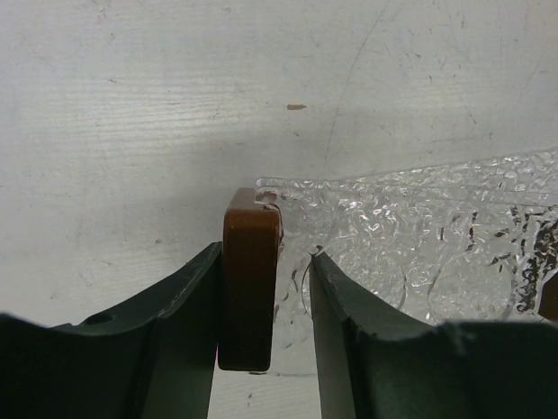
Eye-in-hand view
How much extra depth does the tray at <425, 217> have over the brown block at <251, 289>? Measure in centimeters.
About 10.7 centimetres.
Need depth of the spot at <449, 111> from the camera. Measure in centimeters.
About 24.8 centimetres.
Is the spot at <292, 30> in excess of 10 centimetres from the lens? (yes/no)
Yes.
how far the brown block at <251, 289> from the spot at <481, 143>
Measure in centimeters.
About 22.2 centimetres.
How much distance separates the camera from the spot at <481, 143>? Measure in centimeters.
About 25.7 centimetres.
